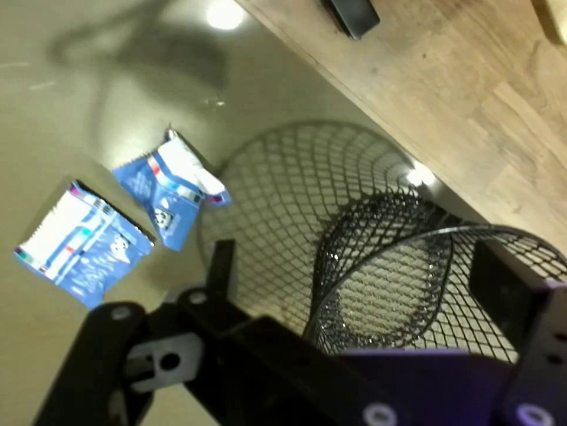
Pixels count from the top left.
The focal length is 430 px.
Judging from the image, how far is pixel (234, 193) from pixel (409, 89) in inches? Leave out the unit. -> 43.2
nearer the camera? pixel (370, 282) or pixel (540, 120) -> pixel (370, 282)
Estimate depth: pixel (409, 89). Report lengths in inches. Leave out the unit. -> 50.2
